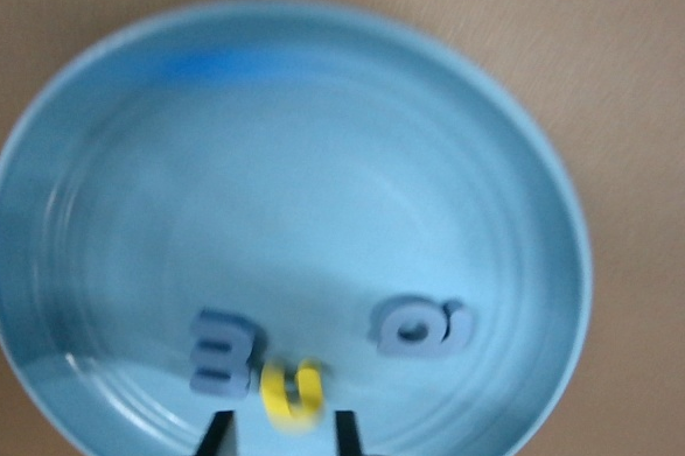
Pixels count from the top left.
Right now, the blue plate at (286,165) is ninety-five millimetres from the gripper tips.
